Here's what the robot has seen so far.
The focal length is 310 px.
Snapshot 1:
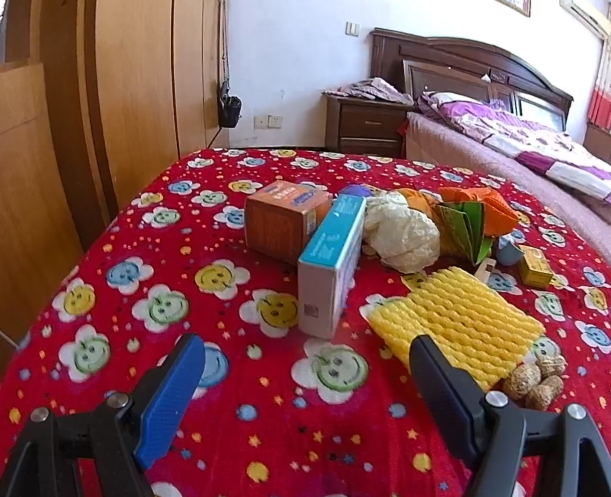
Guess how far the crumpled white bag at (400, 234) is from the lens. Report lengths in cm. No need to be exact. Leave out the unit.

20

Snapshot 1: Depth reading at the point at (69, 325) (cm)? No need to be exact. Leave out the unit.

15

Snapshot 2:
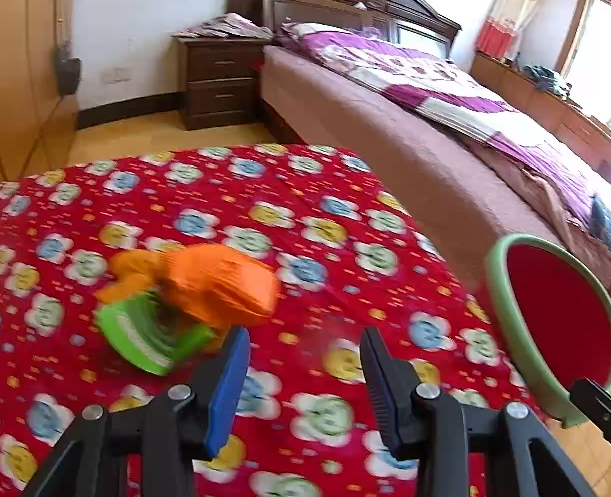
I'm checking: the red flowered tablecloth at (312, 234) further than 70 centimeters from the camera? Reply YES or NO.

NO

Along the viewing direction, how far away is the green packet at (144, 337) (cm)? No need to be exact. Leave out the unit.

16

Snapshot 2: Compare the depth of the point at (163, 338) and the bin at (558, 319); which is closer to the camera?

point at (163, 338)

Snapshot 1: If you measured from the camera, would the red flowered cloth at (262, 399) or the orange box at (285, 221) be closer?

red flowered cloth

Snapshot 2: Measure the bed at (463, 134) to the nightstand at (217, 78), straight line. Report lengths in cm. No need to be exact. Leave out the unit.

119

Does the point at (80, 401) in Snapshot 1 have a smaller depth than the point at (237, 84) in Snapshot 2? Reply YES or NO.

YES

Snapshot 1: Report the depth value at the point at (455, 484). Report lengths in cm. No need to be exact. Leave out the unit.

9

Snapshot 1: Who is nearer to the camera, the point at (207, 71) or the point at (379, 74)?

point at (207, 71)

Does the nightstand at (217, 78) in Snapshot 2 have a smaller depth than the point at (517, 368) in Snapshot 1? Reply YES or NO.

NO

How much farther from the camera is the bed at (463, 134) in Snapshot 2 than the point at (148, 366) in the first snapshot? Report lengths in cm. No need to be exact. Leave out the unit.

72

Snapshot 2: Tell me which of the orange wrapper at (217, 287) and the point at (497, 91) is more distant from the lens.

point at (497, 91)

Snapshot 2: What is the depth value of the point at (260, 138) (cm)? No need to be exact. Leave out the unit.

154

